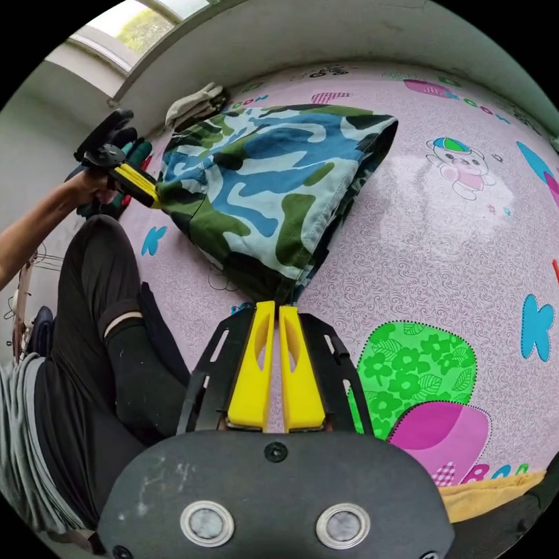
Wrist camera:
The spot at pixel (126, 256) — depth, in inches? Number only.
12.8
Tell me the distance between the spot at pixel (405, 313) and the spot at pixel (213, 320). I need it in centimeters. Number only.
24.8
